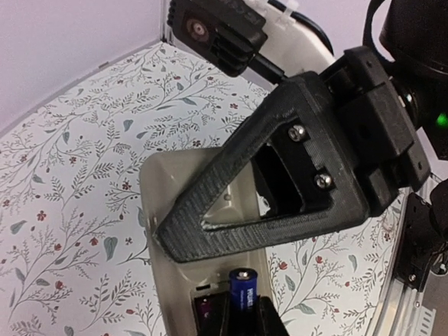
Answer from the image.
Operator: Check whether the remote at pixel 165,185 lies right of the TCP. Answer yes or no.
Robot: no
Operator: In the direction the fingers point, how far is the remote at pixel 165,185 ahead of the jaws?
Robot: 2.3 cm in the pointing direction.
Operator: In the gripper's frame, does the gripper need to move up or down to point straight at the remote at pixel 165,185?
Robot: You'd move up.
